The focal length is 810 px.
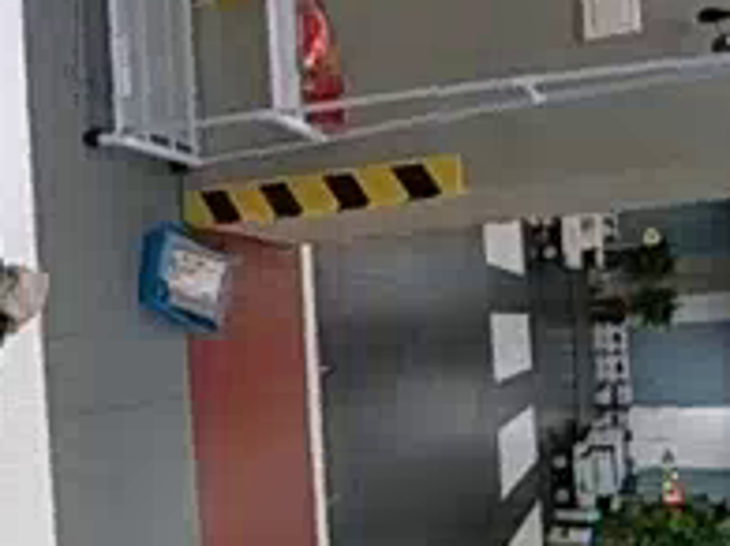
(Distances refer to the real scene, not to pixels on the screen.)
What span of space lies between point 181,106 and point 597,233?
27.955ft

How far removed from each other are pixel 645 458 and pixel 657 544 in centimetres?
521.0

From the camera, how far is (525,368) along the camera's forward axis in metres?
7.910

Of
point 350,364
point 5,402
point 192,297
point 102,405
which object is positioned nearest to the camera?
point 5,402

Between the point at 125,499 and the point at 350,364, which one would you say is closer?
the point at 125,499

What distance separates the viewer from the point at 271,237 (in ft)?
8.996

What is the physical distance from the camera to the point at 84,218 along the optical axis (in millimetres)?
1859

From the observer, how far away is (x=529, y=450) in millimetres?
7700

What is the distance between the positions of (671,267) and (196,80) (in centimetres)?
1207.4

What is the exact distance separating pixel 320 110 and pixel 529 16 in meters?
0.592

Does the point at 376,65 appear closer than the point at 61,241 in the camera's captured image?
No

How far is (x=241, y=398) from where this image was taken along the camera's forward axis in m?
2.558

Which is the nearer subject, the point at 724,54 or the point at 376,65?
the point at 724,54

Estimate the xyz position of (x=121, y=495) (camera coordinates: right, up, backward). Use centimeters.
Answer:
(-59.5, -54.5, -191.2)

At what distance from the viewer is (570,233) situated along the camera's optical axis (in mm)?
9655

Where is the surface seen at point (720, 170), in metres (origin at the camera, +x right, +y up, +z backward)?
(0.866, 0.251, -2.106)

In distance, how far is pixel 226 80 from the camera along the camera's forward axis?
2257mm

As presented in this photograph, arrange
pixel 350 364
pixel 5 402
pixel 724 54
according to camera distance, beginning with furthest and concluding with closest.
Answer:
1. pixel 350 364
2. pixel 724 54
3. pixel 5 402

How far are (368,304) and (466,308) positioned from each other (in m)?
2.042

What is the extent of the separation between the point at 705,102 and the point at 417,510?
116.63 inches

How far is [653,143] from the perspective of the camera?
189.7 cm

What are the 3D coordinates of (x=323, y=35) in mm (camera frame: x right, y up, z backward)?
(-104, 571, -1970)

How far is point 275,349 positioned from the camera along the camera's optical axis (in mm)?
2828
